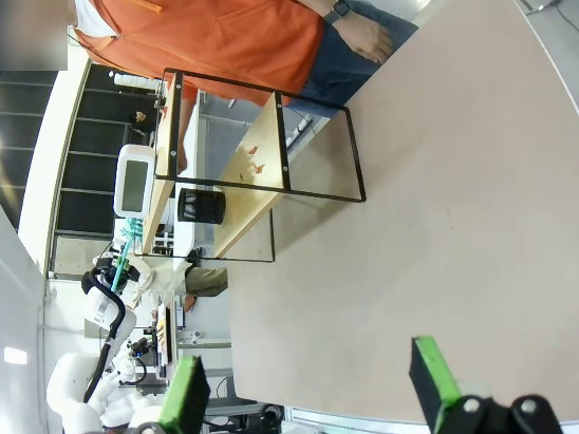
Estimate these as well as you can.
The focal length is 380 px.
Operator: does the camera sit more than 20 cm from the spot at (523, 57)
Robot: yes
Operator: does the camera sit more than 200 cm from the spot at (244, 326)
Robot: no
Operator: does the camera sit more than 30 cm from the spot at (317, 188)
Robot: yes
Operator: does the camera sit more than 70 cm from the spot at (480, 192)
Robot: no
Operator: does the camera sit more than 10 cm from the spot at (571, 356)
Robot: yes
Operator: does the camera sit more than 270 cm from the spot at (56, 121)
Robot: yes
